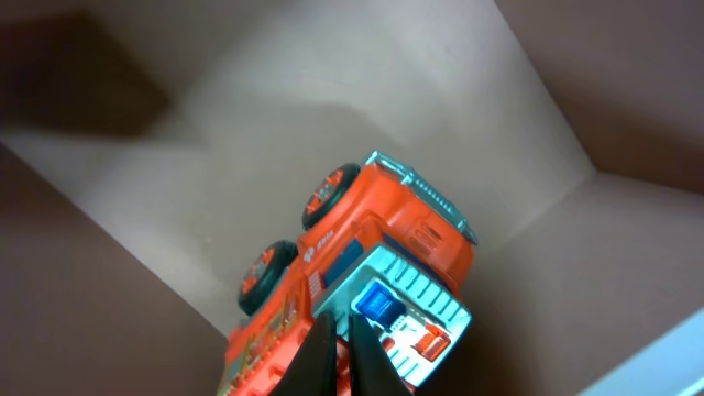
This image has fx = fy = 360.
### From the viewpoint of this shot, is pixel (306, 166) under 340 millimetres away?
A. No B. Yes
B.

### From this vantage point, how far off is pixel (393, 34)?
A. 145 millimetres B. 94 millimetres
A.

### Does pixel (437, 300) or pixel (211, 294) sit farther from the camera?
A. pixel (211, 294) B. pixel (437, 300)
A.

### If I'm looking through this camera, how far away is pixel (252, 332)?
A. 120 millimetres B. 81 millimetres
A.

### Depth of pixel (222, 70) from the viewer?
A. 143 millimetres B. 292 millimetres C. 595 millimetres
A.

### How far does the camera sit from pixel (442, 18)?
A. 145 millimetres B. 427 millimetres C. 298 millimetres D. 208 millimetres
A.

